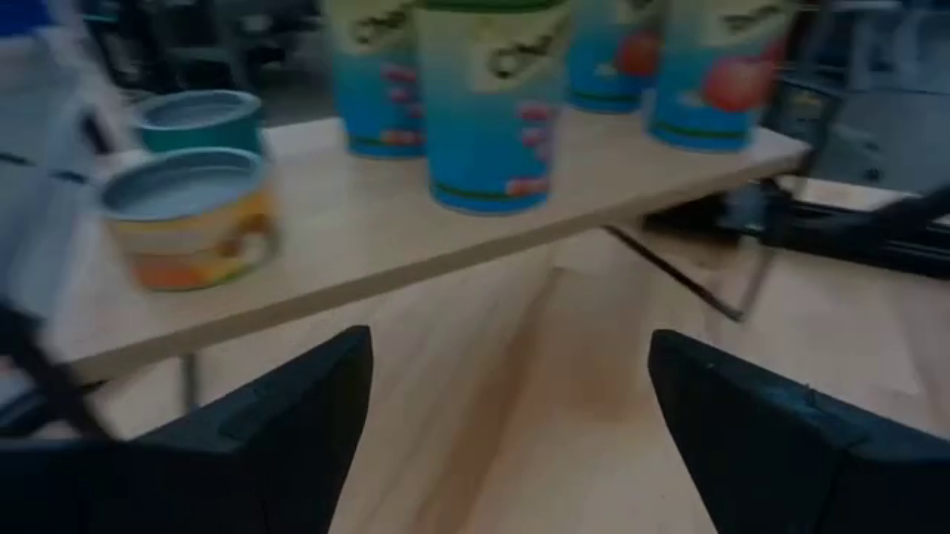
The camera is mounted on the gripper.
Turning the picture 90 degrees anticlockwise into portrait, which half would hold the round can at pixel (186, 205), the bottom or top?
Bottom.
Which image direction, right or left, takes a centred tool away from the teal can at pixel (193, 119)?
Right.
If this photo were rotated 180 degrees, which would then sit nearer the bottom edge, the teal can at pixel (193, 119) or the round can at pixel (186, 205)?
The teal can.
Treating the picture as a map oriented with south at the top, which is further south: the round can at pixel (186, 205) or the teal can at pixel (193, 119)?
The teal can.
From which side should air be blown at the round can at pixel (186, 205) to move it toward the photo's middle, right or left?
Left.
